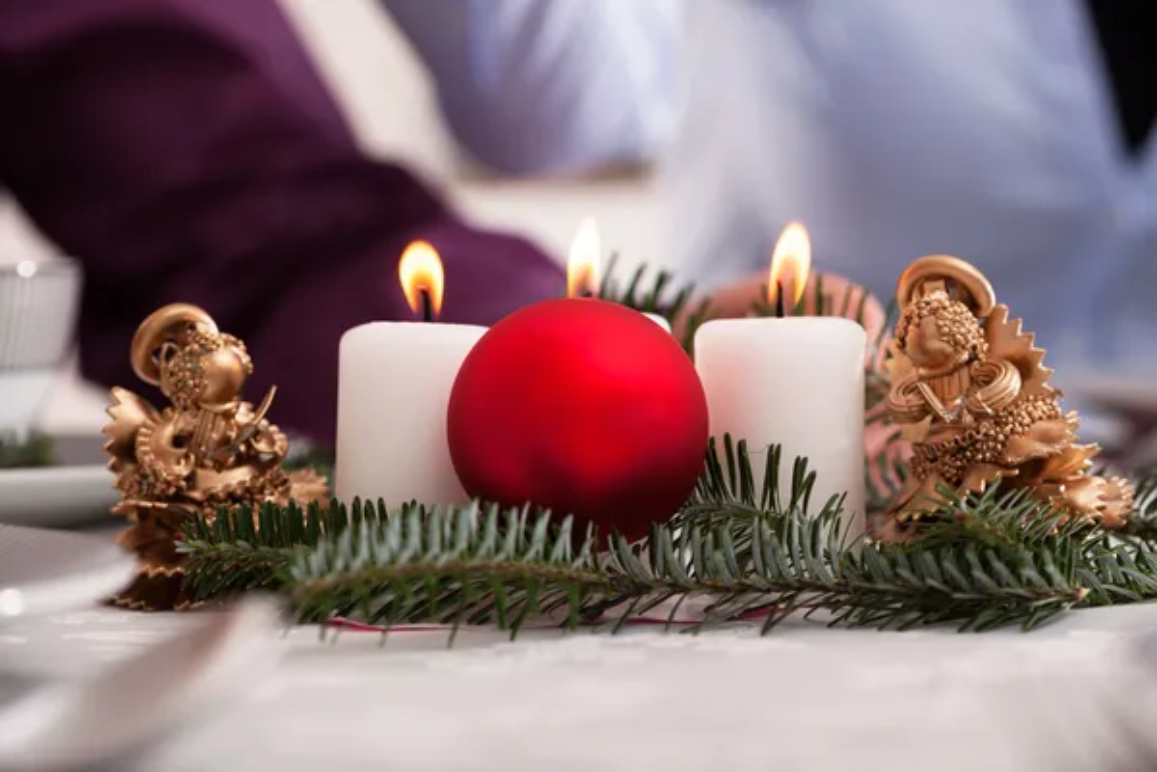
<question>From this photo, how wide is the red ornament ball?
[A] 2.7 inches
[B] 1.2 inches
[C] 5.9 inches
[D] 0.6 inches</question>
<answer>A</answer>
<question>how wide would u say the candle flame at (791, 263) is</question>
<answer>0.5 inches</answer>
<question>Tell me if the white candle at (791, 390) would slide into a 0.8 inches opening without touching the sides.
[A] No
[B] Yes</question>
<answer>A</answer>
